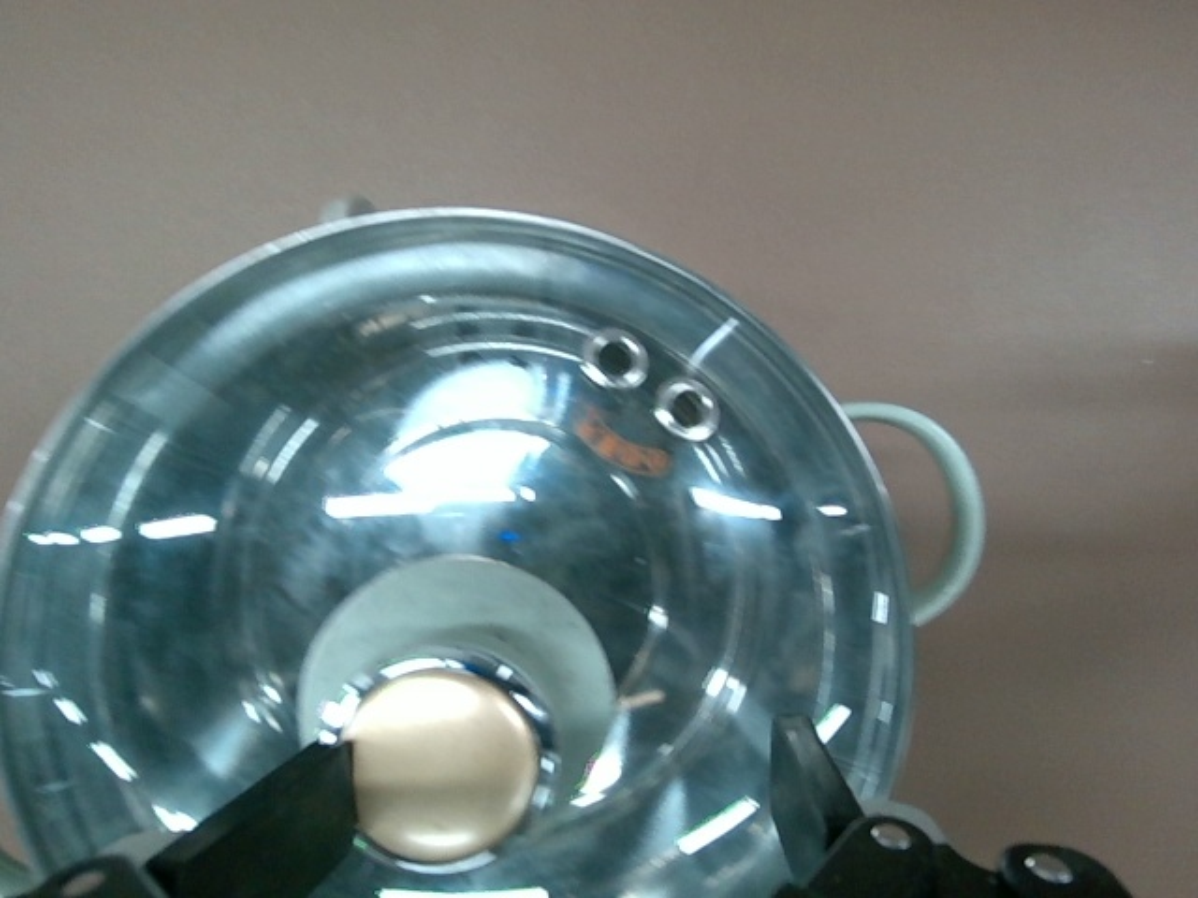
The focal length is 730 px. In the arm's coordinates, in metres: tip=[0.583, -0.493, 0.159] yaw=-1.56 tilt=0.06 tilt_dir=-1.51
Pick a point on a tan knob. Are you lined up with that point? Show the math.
Tan knob: pixel (444, 764)
Spot straight below the gripper: (559, 731)
Error right in the image ≈ -0.022 m
Error up in the image ≈ 0.005 m, after correcting for the viewing angle (in raw pixels, the point is below the landing spot)
Image right, in the arm's axes = (cos(yaw), sin(yaw)) = (cos(-1.56), sin(-1.56)) = (0.011, -1.000)
Image up, in the arm's axes = (-sin(yaw), cos(yaw)) = (1.000, 0.011)
Move = error right · image right + error up · image up = -0.022 · (0.011, -1.000) + 0.005 · (1.000, 0.011) = (0.005, 0.022) m
Goal = tip + move = (0.583, -0.493) + (0.005, 0.022) = (0.588, -0.471) m
Distance to move = √(0.005² + 0.022²) = 0.023 m
Lined up (within 0.02 m)? 0.023 ≥ 0.02, so no
